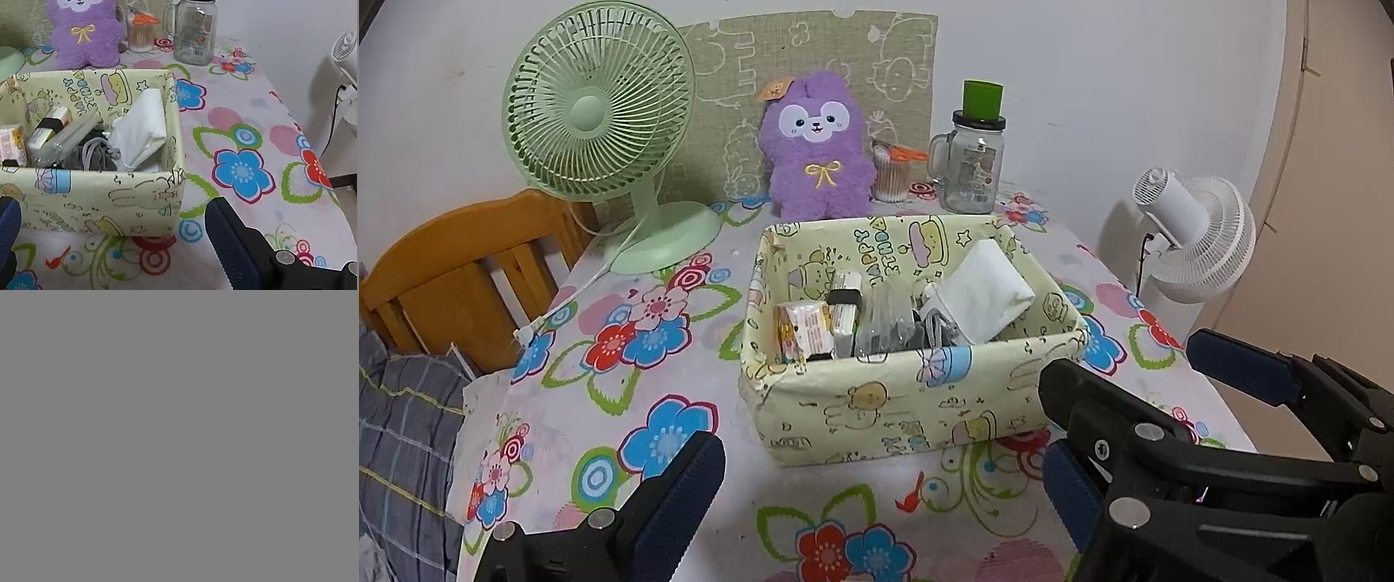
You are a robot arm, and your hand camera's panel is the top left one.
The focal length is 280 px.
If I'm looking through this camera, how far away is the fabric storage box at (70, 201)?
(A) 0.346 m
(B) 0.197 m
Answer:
(B)
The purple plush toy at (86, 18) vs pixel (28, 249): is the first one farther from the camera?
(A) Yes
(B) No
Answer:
(A)
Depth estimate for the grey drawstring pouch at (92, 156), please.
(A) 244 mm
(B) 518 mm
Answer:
(A)
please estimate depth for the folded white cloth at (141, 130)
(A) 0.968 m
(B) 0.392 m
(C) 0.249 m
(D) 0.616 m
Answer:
(C)
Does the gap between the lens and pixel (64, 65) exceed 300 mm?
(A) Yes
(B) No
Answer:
(A)
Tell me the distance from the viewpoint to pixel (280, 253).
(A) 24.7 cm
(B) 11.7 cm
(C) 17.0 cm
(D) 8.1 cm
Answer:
(D)
